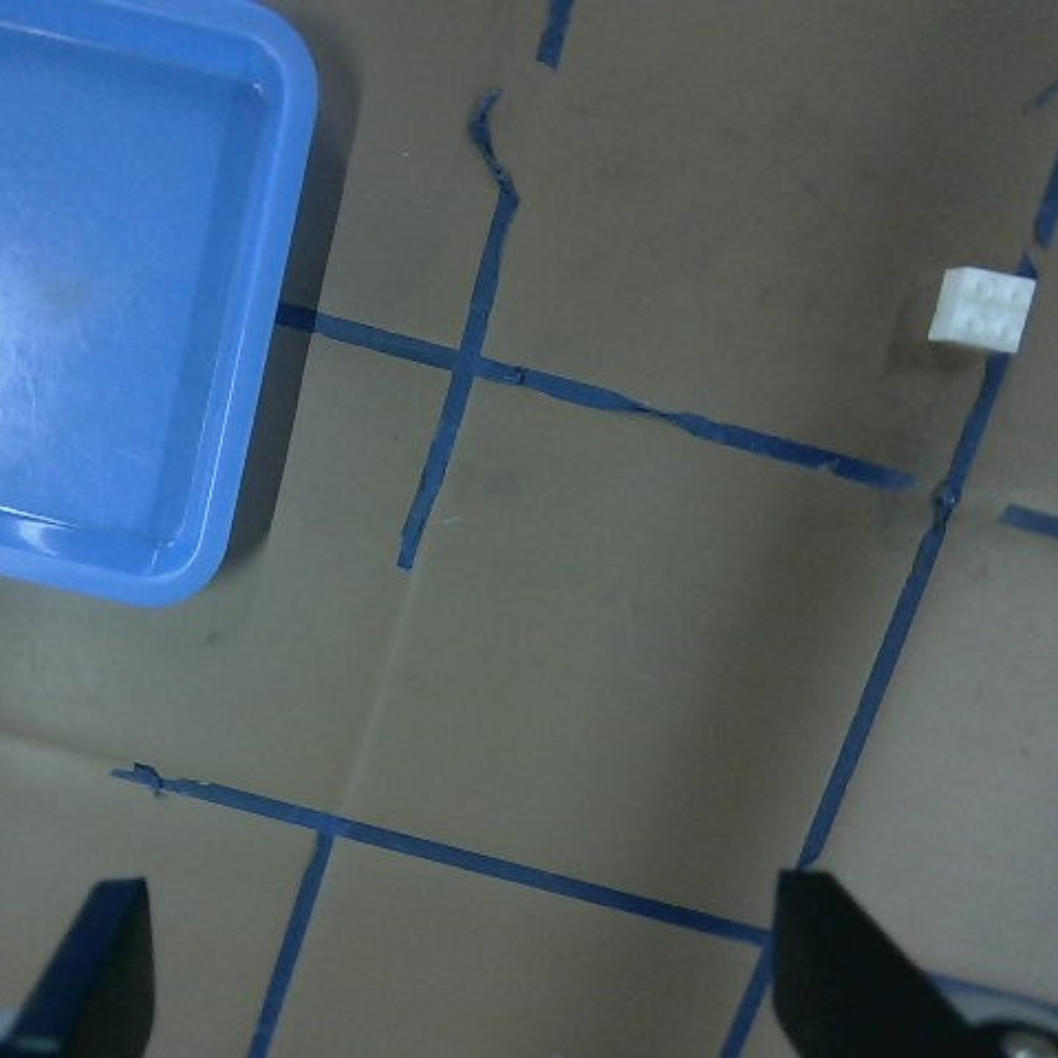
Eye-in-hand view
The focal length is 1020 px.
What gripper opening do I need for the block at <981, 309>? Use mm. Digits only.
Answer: 38
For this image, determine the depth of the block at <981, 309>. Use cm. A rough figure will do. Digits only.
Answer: 45
